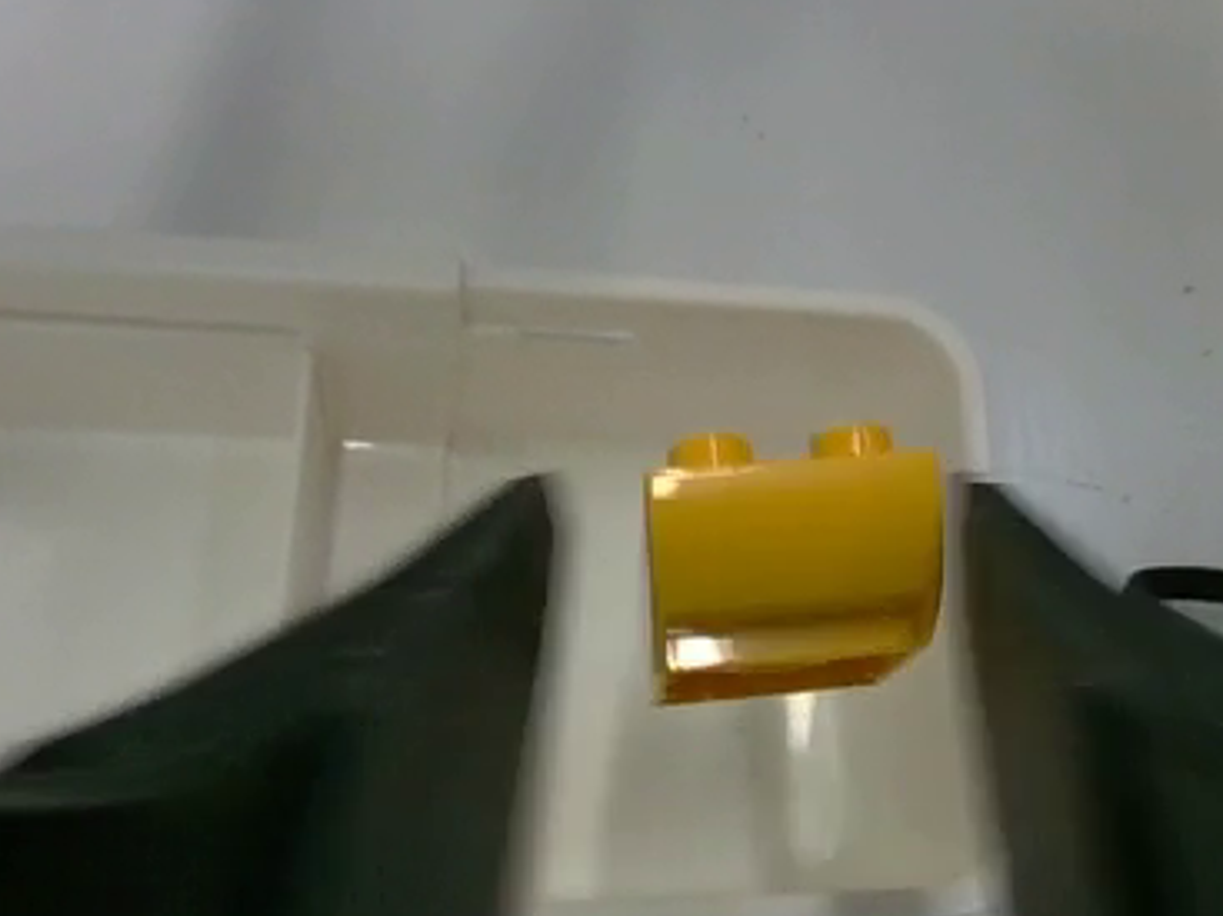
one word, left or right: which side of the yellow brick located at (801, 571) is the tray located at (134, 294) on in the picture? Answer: Left.
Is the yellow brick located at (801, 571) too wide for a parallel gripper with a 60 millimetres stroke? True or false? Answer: False.
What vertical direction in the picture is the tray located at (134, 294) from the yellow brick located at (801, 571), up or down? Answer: Up.
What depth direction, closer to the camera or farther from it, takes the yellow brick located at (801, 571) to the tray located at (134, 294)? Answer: Farther.
